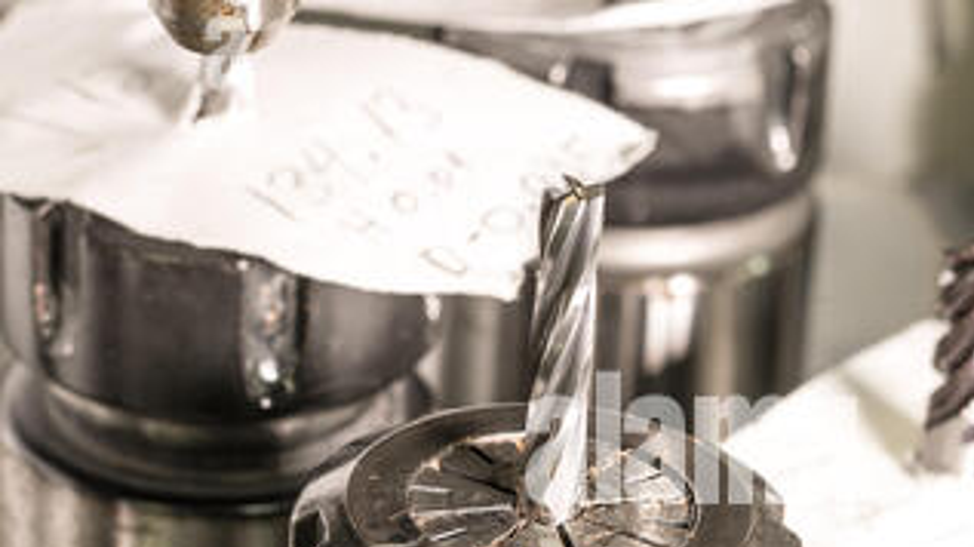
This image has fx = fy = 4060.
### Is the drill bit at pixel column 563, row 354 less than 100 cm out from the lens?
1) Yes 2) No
1

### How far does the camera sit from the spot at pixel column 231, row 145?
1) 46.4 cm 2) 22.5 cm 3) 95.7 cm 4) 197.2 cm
1

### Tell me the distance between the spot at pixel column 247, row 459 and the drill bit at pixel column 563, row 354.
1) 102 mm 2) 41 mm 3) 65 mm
3

